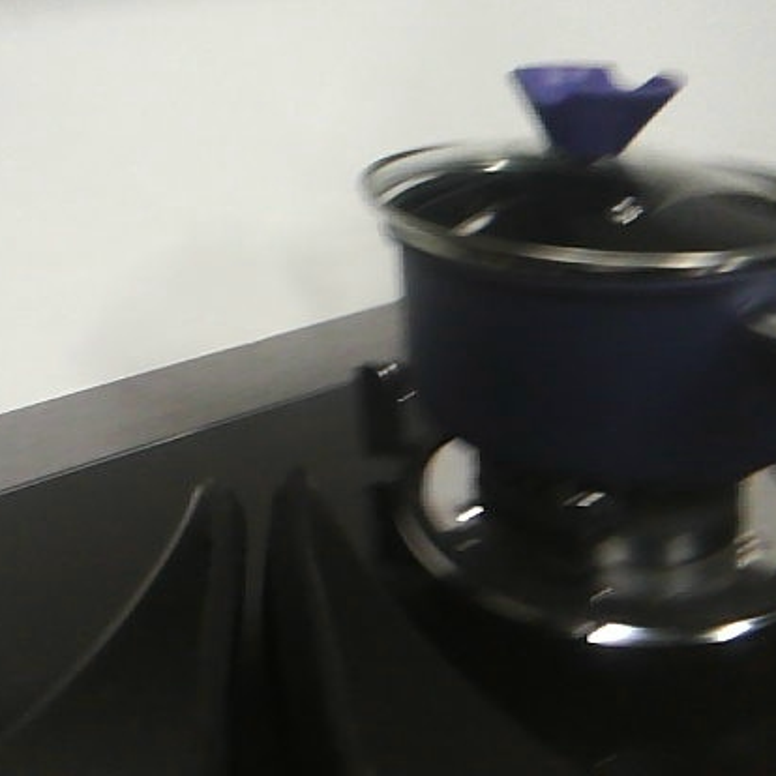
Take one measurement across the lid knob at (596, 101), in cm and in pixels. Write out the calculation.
Physical size ≈ 3.5 cm
Edge pixels: (596, 66), (596, 158)
Apparent size = 158 − 66 = 92 px
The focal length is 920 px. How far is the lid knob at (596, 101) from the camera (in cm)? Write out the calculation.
Distance from the camera = focal length × physical size ÷ apparent size = 920 × 3.5 ÷ 92 = 35.0 cm
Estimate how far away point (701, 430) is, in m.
0.303
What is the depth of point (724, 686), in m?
0.318
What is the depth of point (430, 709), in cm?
6.9
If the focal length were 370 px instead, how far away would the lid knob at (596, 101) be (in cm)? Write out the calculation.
Distance from the camera = focal length × physical size ÷ apparent size = 370 × 3.5 ÷ 92 = 14.1 cm
